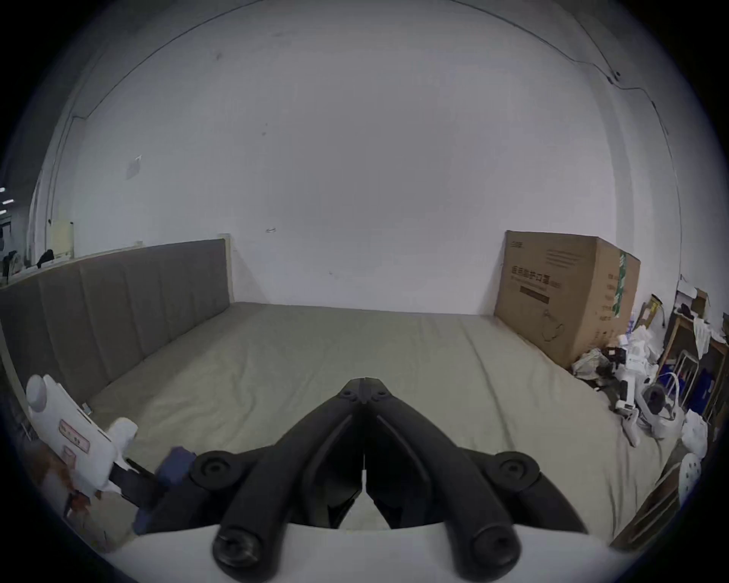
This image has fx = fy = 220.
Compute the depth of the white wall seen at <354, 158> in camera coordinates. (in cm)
90.8 cm

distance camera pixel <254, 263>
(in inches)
41.1 in

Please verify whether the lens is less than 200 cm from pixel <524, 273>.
yes

